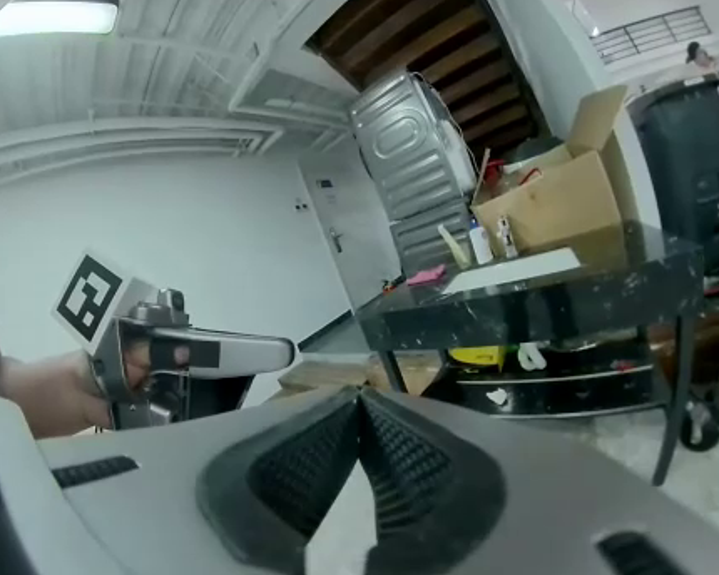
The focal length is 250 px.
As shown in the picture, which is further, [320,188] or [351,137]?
[351,137]

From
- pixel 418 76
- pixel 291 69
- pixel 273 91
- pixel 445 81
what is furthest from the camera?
pixel 273 91

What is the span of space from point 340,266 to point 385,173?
186.7 cm

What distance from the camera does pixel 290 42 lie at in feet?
4.189

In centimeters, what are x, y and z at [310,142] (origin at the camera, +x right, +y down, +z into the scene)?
(-68.6, -198.9, 311.8)

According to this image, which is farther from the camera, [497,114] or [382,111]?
[497,114]

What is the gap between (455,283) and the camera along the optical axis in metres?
0.857

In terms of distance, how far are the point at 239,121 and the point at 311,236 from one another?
146.6 centimetres

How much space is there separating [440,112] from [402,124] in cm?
29.1

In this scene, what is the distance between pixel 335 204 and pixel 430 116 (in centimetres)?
228.1

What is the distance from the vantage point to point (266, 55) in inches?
49.47

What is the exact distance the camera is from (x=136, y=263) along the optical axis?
1.579m

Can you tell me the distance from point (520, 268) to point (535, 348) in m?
0.359

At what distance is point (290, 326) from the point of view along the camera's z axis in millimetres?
2514

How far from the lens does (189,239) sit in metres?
1.914

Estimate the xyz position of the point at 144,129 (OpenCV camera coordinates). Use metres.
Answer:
(-1.712, -1.214, 1.402)

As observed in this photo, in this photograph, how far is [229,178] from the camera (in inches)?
88.53

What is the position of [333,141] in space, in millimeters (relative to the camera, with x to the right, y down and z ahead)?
(-363, -2029, 3158)

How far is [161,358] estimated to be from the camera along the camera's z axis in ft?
0.519

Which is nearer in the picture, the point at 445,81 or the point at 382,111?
the point at 382,111

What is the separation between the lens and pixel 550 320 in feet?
1.742

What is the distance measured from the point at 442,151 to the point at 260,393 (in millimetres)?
2346

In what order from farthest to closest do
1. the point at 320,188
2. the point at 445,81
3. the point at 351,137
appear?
the point at 351,137
the point at 320,188
the point at 445,81
